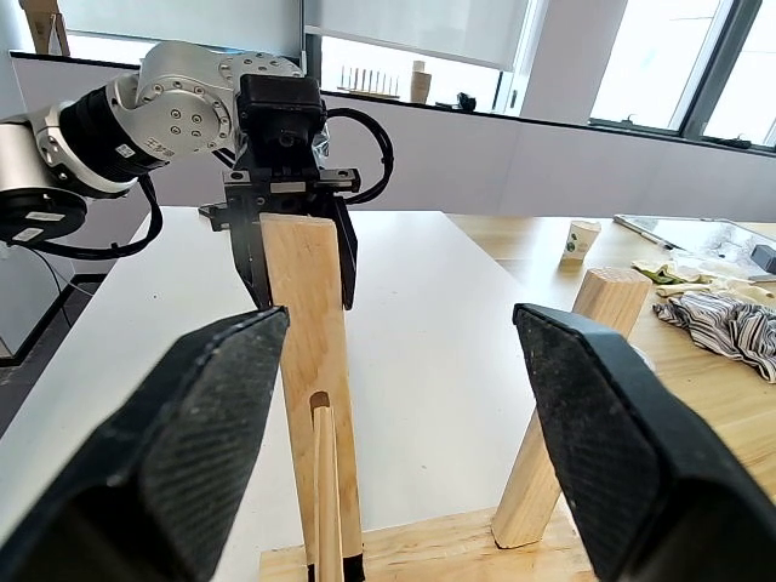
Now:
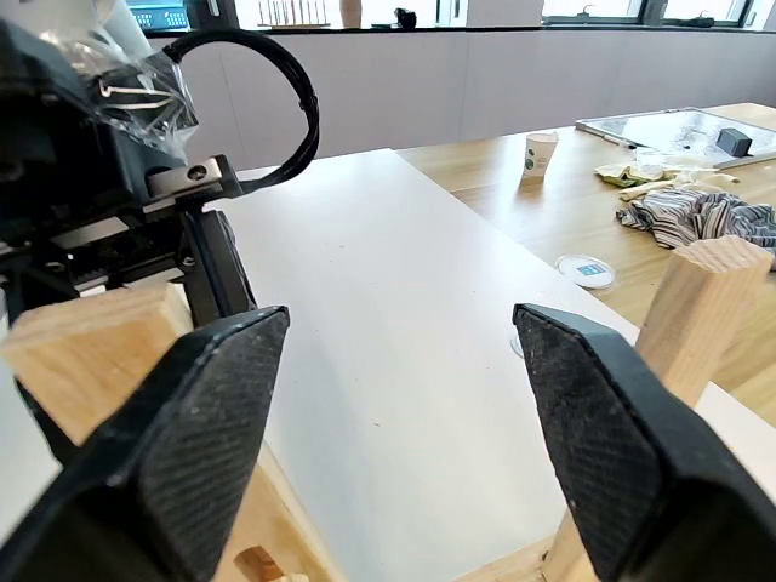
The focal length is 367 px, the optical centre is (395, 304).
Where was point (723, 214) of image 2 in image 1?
[758, 324]
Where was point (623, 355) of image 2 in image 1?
on the gripper
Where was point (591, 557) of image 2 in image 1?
on the gripper
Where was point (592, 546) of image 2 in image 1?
on the gripper
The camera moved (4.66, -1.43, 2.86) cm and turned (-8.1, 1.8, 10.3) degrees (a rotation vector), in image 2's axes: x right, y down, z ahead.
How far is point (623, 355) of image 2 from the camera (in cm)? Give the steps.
In image 1: it moves with the camera, so can't triangulate
Depth by eye ~ 6.6 cm
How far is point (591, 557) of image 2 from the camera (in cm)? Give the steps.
In image 1: it moves with the camera, so can't triangulate
Depth by eye ~ 6.8 cm
